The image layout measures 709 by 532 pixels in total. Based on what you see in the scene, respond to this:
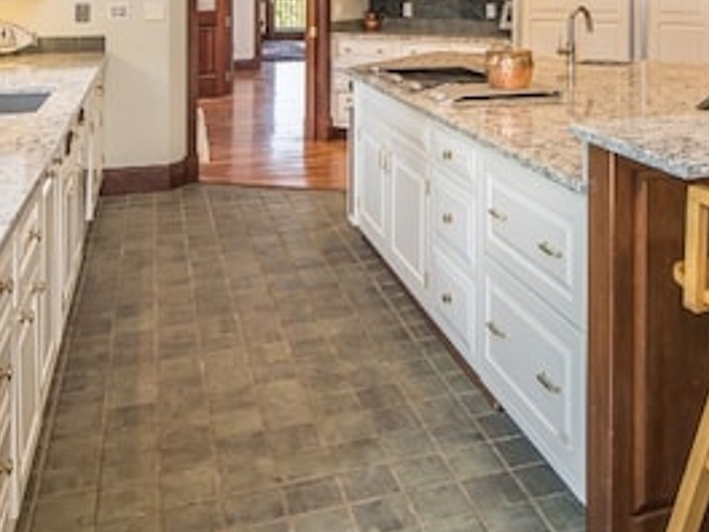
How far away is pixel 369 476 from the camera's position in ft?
8.84

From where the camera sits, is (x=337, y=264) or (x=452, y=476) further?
(x=337, y=264)

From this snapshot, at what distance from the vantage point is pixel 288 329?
3.87 m

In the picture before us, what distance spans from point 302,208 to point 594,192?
12.9ft

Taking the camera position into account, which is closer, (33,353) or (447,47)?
(33,353)

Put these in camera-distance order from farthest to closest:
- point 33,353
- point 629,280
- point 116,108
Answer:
point 116,108, point 33,353, point 629,280

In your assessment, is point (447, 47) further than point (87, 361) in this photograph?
Yes

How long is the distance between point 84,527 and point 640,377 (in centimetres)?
134

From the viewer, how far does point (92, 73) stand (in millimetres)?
4921

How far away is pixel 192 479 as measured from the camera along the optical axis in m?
2.73

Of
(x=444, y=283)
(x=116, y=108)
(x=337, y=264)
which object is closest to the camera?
(x=444, y=283)

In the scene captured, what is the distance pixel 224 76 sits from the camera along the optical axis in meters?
12.0

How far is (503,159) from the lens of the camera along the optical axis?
2.67 meters

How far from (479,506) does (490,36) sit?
19.5ft

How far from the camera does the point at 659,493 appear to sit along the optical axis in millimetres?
2100

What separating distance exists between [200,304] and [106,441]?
1.28 meters

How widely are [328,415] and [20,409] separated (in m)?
0.97

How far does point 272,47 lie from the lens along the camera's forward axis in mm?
16131

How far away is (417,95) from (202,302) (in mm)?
1276

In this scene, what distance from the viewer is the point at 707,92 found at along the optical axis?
368 cm

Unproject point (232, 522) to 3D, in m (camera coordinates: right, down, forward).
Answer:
(-0.28, 0.60, 2.50)

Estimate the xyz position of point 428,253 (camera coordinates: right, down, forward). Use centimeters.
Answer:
(26, -4, 356)

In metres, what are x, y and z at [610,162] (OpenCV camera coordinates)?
(0.51, -0.20, 1.96)
